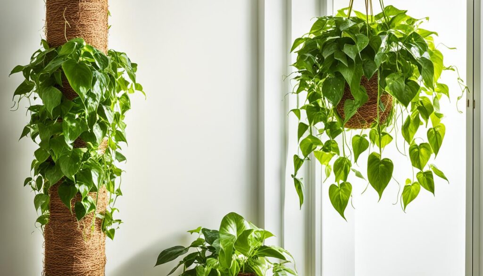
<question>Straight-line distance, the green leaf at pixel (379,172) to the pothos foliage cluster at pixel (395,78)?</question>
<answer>distance from the green leaf at pixel (379,172) to the pothos foliage cluster at pixel (395,78) is roughly 0.29 m</answer>
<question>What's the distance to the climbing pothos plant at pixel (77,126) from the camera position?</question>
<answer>The climbing pothos plant at pixel (77,126) appears at a camera distance of 1.89 m.</answer>
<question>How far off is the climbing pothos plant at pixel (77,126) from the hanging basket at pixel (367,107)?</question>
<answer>The hanging basket at pixel (367,107) and the climbing pothos plant at pixel (77,126) sit about 0.93 m from each other.</answer>
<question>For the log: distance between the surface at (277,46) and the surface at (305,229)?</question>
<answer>The real-world distance between the surface at (277,46) and the surface at (305,229) is approximately 0.79 m.</answer>
